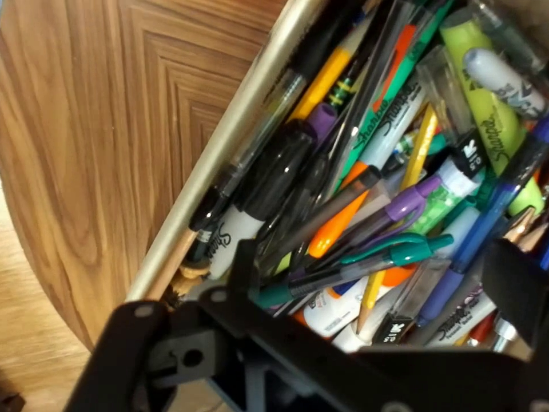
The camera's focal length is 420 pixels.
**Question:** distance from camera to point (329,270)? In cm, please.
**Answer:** 21.7 centimeters

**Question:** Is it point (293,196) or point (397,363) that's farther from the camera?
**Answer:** Point (293,196)

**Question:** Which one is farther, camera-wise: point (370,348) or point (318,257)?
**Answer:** Point (318,257)

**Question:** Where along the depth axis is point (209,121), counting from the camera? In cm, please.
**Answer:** 23.7 centimeters

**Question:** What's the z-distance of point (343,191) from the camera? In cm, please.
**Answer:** 18.6 centimeters

